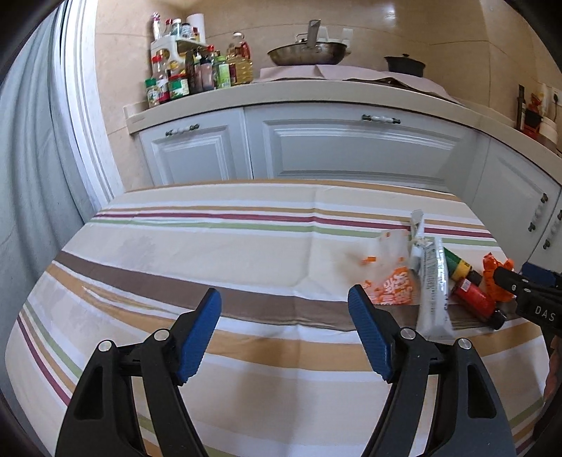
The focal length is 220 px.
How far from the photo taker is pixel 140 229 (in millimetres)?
281

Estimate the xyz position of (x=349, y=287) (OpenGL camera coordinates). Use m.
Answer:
(0.059, -0.046, -0.186)

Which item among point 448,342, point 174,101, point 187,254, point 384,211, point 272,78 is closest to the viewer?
point 448,342

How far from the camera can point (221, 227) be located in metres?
0.268

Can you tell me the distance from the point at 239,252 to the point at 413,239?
19.5 centimetres

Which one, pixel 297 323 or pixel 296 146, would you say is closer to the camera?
pixel 297 323

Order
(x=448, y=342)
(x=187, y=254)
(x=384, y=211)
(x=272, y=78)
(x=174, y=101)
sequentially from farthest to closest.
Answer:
(x=272, y=78) > (x=174, y=101) > (x=384, y=211) > (x=187, y=254) > (x=448, y=342)

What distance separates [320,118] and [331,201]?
1.184 feet

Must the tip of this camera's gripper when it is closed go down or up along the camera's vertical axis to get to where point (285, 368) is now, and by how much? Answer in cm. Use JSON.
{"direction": "down", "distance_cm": 5.9}

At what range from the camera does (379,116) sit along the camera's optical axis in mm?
501

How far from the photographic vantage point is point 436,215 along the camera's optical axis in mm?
265

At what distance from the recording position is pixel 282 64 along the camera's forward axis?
0.622 m

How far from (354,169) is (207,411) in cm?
67.5

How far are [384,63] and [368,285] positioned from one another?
1192 mm

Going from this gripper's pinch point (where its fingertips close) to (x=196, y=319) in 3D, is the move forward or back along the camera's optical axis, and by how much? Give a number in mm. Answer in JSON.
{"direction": "back", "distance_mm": 46}

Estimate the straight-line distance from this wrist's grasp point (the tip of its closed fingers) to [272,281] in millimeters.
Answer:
68

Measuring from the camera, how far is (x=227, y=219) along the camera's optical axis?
282 mm

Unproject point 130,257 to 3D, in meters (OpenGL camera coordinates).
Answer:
(-0.202, -0.029, -0.231)

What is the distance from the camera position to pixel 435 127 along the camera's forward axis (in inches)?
19.27

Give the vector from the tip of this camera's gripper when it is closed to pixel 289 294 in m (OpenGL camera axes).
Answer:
(0.005, -0.016, -0.054)

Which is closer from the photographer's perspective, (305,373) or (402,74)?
(305,373)

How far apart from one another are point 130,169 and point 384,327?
804 millimetres

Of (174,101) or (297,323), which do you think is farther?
(174,101)

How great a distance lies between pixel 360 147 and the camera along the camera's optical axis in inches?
22.75

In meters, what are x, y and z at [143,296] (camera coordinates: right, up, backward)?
(-0.147, -0.063, -0.184)

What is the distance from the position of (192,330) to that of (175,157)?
693mm

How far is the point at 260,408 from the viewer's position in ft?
0.356
